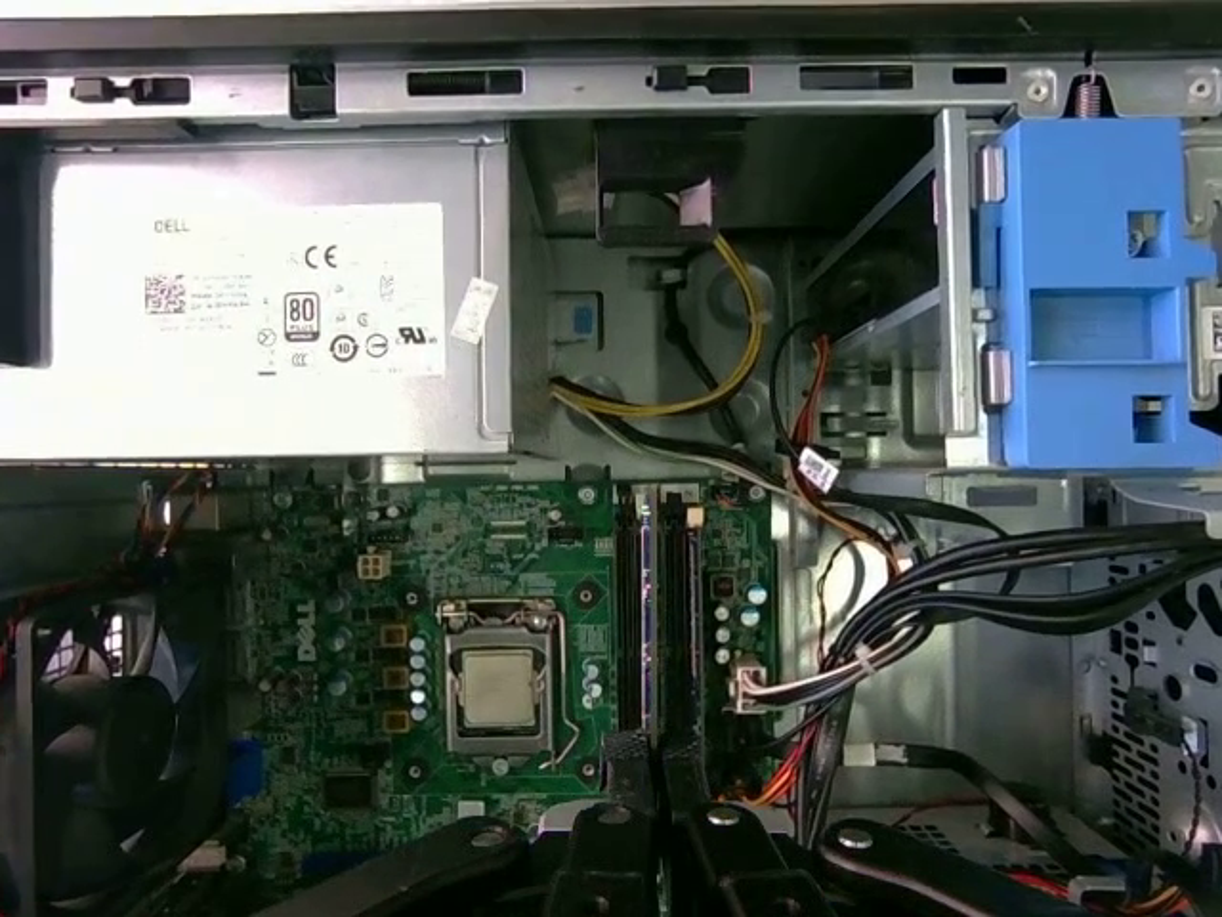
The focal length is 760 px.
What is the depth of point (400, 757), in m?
0.325
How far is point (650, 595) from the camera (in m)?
0.319
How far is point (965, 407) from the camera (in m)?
0.178
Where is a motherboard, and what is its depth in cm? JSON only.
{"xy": [440, 640], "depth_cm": 32.4}
